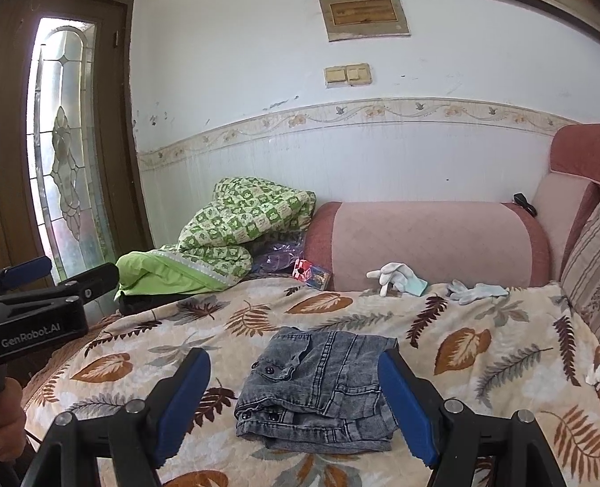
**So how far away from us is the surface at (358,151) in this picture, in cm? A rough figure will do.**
95 centimeters

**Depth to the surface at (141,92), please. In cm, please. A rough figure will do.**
108 centimeters

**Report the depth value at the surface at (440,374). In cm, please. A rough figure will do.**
38 centimeters

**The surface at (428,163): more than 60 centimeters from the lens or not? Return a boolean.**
true

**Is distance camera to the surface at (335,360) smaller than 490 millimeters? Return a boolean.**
true

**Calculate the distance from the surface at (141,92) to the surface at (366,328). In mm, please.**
1469 millimeters

